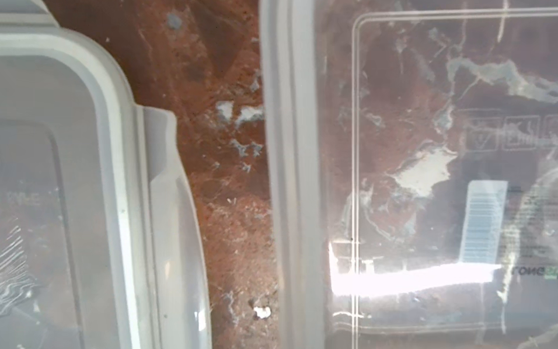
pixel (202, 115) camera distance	13cm
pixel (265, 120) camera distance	13cm
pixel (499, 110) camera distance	12cm
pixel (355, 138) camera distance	13cm
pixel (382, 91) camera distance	13cm
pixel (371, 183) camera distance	13cm
